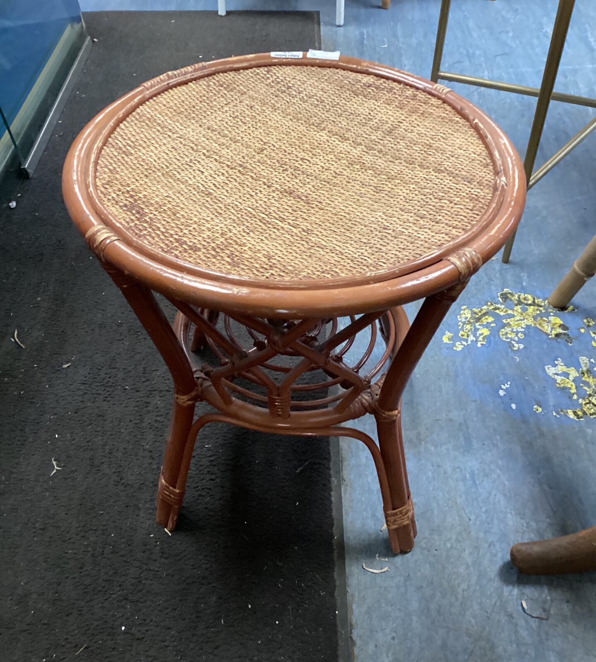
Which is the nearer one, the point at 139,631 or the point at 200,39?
the point at 139,631

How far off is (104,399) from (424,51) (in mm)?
1935

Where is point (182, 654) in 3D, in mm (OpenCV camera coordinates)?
(-197, 555, 992)

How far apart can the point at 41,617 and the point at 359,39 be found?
2.38m

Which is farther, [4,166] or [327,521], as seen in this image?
[4,166]

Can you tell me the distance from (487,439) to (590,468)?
21cm

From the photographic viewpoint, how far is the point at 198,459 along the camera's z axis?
4.08 ft

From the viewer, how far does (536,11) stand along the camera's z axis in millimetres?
2662

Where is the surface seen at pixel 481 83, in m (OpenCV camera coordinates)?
(0.58, -0.78, 1.83)

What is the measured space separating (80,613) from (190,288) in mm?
727

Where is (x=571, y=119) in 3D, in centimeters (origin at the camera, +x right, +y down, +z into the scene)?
(98, -76, 207)

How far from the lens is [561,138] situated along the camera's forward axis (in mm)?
1988

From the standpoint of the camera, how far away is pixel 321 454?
49.1 inches

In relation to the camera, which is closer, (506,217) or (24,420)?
(506,217)

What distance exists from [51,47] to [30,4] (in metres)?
0.18

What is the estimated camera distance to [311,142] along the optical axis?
2.96 ft

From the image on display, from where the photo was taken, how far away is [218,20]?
2.64m

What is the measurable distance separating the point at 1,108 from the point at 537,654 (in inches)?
81.0

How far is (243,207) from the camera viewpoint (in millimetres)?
786

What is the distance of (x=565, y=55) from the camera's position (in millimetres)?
2357

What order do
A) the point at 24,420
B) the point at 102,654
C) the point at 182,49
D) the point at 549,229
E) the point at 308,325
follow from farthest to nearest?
the point at 182,49 → the point at 549,229 → the point at 24,420 → the point at 102,654 → the point at 308,325

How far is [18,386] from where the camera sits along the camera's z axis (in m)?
1.39

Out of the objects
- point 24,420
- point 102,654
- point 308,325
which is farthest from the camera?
point 24,420
